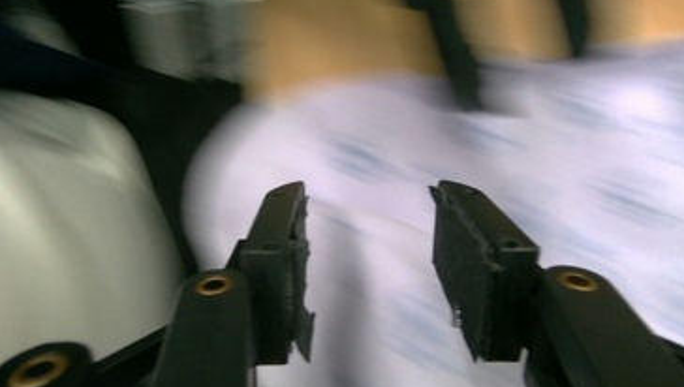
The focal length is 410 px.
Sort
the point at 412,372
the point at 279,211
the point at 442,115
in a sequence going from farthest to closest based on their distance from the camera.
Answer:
the point at 442,115 → the point at 412,372 → the point at 279,211

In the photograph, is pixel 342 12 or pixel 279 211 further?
pixel 342 12

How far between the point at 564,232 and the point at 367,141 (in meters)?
0.098

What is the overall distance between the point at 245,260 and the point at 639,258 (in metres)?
0.181

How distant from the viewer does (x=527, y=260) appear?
0.072m

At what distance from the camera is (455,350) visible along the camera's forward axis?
0.159 meters

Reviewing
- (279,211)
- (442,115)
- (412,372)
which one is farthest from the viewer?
(442,115)

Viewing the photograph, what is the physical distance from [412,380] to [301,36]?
180 millimetres

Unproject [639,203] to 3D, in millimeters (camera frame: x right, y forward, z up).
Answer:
(137, 188, -5)

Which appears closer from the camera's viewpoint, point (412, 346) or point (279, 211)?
point (279, 211)

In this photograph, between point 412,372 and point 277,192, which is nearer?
point 277,192

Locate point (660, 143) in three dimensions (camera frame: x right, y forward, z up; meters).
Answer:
(0.158, 0.203, 0.025)

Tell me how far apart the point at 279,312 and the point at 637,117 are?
0.724 feet

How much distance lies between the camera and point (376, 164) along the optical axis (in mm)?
193

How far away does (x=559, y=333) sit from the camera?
2.46 inches

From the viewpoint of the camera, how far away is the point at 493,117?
20.6 centimetres

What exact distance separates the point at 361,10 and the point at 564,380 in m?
0.220

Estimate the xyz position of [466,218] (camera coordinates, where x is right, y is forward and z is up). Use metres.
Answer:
(0.025, 0.083, -0.005)

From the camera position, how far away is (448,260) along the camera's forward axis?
3.67 inches

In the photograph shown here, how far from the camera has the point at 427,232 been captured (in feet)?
0.589

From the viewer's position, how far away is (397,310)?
0.165 meters

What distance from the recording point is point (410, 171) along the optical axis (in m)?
0.192

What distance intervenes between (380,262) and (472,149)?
0.241ft
